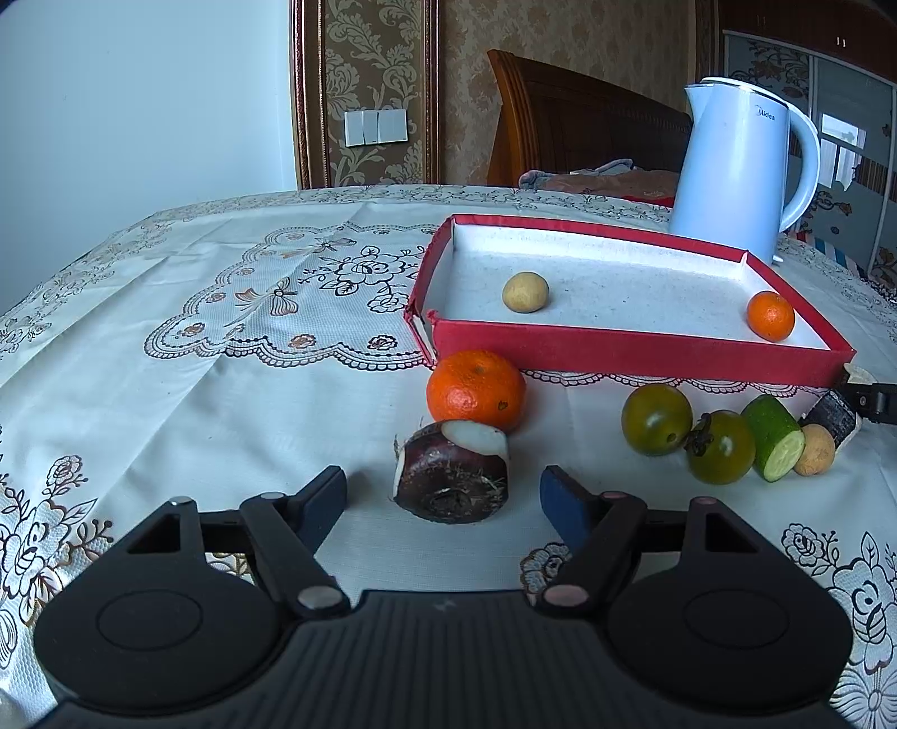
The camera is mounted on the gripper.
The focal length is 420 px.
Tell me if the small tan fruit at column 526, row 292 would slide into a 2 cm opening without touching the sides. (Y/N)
N
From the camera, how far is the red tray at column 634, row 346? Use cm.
21.0 cm
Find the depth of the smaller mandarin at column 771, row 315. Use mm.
248 mm
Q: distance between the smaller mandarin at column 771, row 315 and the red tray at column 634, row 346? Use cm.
15.7 cm
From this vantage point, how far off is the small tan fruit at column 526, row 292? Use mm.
270 mm
